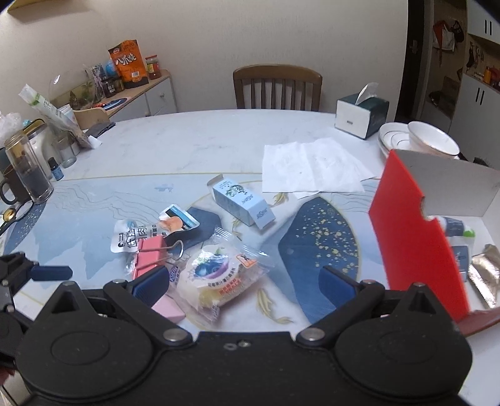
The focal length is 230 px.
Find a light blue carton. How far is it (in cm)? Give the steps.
Pixel: (244, 203)
Endpoints: (233, 216), (251, 191)
Apparent size = sqrt((251 - 233)^2 + (216 - 191)^2) = 31 px
Actual size ≈ 4.1 cm
Distance from the camera = focal length * actual size / apparent size = 230 * 4.1 / 31 = 30.4 cm
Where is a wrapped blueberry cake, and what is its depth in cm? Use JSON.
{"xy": [219, 275], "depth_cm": 21.3}
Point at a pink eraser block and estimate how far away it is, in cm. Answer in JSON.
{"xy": [170, 309], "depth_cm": 21.4}
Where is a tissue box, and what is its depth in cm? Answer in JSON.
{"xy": [359, 116], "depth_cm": 43.3}
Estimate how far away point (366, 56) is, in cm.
87.8
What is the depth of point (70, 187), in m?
0.421
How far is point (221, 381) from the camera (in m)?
0.040
